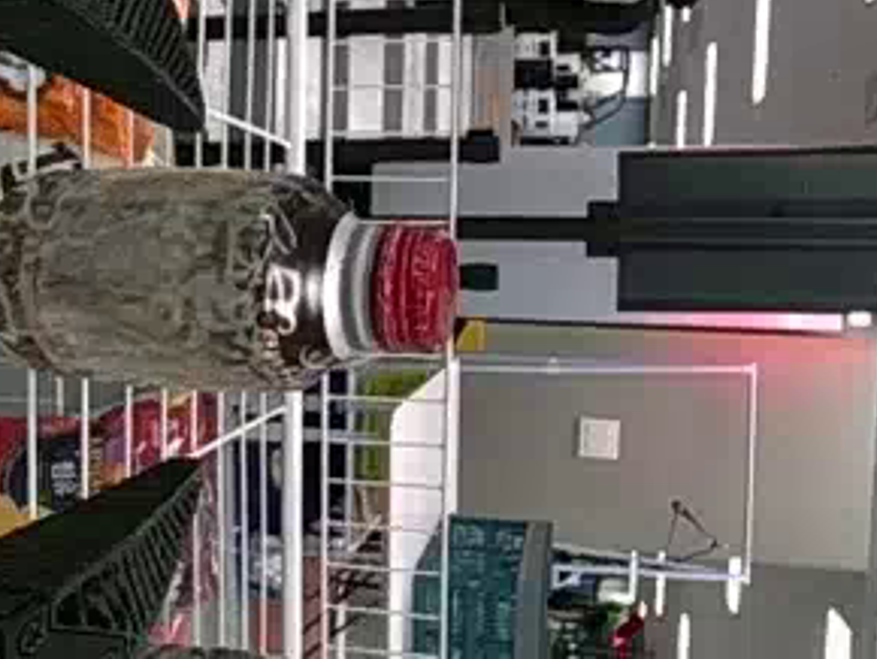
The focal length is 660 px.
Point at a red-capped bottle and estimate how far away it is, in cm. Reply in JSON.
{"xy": [198, 279], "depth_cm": 15.9}
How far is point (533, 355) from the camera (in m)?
2.08
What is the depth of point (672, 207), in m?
1.28
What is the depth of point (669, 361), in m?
2.01
